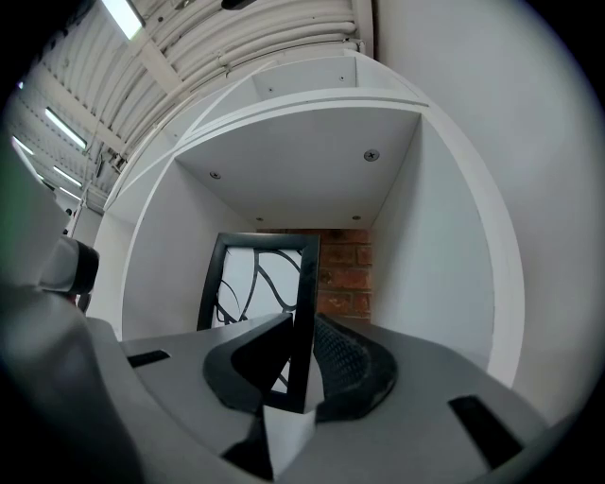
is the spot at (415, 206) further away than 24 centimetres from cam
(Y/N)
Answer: N
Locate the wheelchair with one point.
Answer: wheelchair not found
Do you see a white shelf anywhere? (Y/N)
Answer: Y
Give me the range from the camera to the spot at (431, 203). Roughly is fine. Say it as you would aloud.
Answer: eight centimetres
